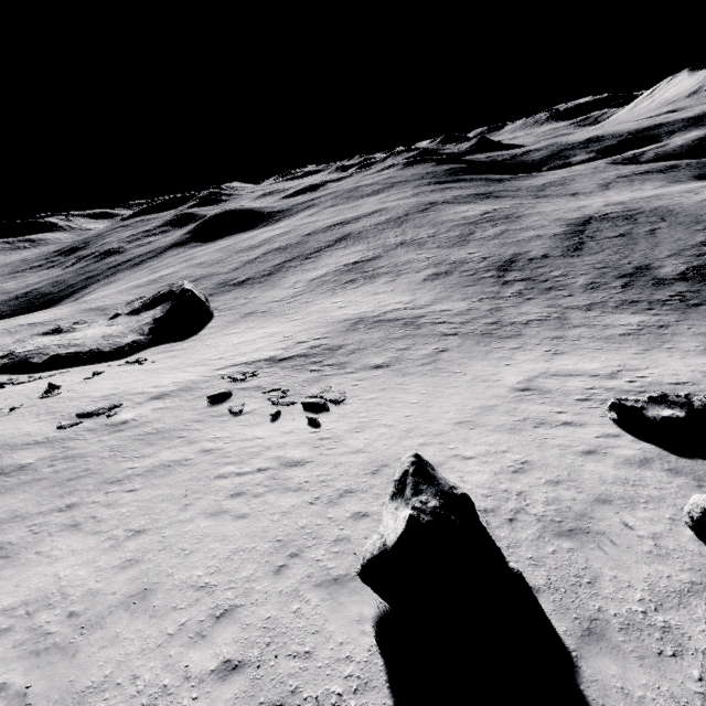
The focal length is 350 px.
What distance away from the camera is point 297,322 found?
34094 mm

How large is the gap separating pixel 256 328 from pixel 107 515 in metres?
27.0

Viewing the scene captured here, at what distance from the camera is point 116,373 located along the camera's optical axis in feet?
88.1

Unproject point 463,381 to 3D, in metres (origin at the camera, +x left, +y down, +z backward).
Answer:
(-5.81, 1.47, -18.50)

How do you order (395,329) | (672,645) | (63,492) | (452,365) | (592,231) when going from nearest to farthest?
(672,645) < (63,492) < (452,365) < (395,329) < (592,231)

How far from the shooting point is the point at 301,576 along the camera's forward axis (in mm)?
7996

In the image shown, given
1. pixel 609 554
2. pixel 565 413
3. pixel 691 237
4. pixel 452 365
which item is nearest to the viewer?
pixel 609 554

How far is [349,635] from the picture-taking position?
673 cm

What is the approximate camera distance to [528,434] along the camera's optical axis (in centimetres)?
1326

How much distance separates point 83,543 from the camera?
378 inches

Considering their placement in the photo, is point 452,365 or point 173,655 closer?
point 173,655

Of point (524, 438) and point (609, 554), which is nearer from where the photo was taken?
point (609, 554)

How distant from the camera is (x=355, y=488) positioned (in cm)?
1070

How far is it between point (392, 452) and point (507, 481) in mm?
3780

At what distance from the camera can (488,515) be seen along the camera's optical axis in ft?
30.7

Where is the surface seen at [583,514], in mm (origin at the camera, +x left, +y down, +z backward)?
(-6022, 4231, -9242)

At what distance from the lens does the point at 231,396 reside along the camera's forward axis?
19.2 meters

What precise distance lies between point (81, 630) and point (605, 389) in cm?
2012

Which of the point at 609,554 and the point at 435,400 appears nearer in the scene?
the point at 609,554

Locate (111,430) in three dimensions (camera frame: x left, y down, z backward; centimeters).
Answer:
(1109, 358, -1623)

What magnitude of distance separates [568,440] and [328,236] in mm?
74048

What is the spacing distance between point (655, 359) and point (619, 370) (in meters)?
3.07

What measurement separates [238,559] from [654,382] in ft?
64.2
